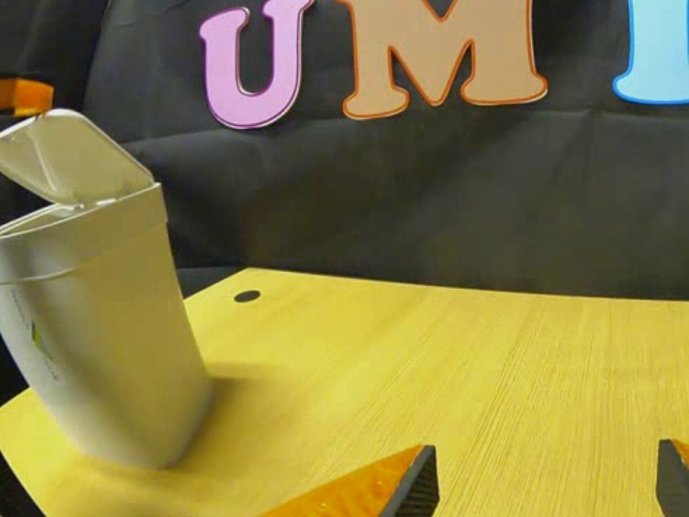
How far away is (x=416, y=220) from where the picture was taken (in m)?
0.829

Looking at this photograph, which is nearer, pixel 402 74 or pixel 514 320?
pixel 514 320

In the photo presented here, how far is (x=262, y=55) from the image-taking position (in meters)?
0.869

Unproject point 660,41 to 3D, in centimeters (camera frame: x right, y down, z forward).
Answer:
(45.6, -42.1, 53.9)

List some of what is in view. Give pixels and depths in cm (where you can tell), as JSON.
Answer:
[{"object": "wooden table", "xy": [549, 373], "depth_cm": 47.3}, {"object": "white garbage bin", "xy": [94, 329]}]

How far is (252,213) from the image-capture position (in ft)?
3.237

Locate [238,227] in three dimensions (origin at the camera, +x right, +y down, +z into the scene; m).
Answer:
(-0.241, -0.078, 1.012)

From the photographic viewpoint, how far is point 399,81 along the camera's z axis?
767 millimetres

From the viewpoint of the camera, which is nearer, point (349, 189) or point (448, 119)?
point (448, 119)

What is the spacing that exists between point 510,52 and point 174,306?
2.129ft

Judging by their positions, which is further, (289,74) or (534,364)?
(289,74)

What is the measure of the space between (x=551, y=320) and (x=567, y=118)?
37.3 centimetres

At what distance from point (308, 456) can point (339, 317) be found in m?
0.328

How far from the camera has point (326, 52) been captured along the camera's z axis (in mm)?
812

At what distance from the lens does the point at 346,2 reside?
0.768 meters

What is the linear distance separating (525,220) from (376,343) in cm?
35.4

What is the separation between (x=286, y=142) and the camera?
90.3 centimetres

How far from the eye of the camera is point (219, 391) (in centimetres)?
55.2
